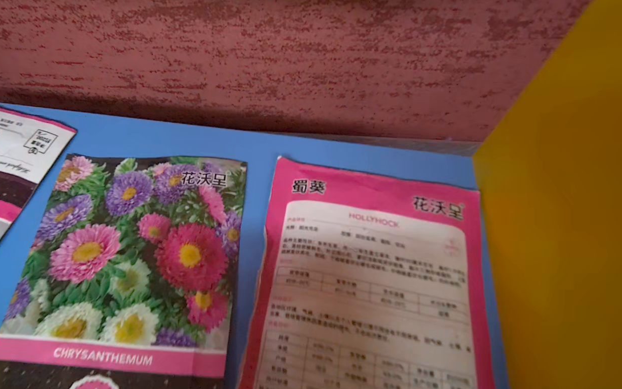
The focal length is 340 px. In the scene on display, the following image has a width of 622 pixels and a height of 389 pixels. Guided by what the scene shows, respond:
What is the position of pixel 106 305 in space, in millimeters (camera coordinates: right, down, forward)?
(-98, 49, 143)

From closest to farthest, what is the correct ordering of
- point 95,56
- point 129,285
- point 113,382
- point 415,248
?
1. point 113,382
2. point 129,285
3. point 415,248
4. point 95,56

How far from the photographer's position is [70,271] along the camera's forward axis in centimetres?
15.1

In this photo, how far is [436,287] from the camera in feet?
0.562

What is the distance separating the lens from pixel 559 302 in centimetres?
14.2

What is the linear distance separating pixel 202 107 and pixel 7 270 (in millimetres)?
297

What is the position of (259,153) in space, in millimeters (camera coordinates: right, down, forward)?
(-33, -23, 207)

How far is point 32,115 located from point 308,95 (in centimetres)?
28.0

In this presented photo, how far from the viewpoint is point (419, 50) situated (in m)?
0.375

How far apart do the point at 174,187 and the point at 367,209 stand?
10.7 cm

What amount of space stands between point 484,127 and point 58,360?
0.477 metres

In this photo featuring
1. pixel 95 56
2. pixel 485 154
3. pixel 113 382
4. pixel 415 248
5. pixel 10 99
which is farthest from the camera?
pixel 10 99

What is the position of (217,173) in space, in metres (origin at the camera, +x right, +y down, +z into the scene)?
(-0.055, -0.011, 0.193)

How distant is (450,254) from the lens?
18.2 cm

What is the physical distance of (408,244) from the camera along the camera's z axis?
18.1 centimetres

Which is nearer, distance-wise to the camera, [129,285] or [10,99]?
[129,285]

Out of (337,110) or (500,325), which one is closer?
(500,325)

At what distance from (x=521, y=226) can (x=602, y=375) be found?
2.48 inches

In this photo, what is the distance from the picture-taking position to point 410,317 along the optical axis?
16.2 cm

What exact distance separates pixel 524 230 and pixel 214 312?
0.466 ft

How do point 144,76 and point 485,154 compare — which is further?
point 144,76

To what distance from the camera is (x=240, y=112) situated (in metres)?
0.421

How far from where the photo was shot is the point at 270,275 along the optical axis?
16.5cm
